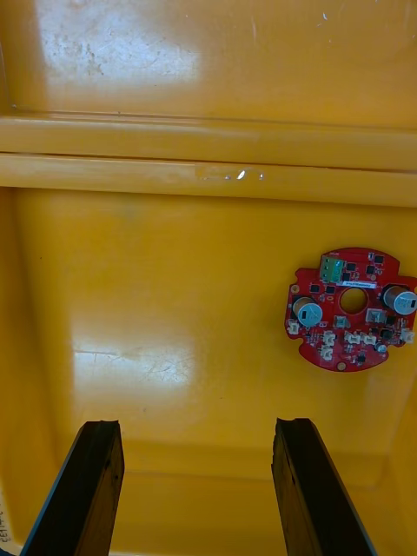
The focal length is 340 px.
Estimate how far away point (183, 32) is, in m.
0.190
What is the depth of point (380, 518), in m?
0.294
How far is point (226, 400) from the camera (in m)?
0.283
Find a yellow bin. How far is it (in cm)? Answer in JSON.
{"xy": [156, 207], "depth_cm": 22.7}
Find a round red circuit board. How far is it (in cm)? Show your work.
Position in the image: (338, 339)
Edge pixels: (347, 371), (354, 247)
Size in the image = sqrt((354 - 347)^2 + (371 - 247)^2) = 124 px
True size: about 9.1 cm
Depth = focal length * true size / size in the image = 340 * 9.1 / 124 = 25.0 cm
